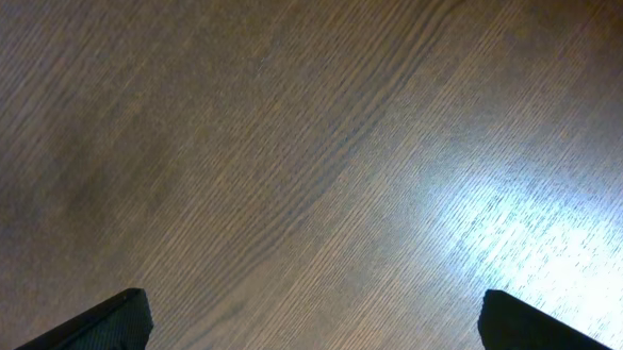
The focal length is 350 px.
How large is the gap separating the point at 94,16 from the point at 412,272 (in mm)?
277

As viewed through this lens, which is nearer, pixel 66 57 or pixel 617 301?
pixel 66 57

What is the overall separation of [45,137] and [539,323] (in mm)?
274

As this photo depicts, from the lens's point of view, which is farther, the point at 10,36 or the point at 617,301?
the point at 617,301

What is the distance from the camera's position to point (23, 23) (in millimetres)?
220

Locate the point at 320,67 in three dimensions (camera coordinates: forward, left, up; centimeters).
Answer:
(23.8, -0.6, 7.4)

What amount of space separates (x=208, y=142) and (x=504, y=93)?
8.42 inches

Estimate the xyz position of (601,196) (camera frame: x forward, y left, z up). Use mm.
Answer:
(261, -221, -16)

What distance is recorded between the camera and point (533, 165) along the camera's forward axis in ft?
0.835

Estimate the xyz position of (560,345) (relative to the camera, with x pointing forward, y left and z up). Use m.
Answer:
(0.065, -0.047, -0.032)

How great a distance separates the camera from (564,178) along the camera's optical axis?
0.845ft

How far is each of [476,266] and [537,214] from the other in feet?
0.199

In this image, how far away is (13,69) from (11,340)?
0.586 ft

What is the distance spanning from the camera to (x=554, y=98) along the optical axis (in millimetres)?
254

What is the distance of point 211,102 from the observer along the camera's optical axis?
233mm

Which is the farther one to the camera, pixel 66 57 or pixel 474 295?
pixel 474 295

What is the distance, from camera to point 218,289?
238 millimetres

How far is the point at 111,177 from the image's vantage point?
0.228 metres

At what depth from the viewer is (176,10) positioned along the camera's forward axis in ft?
0.748

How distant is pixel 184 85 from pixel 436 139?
17.8 cm

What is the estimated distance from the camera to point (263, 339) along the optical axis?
0.792 ft
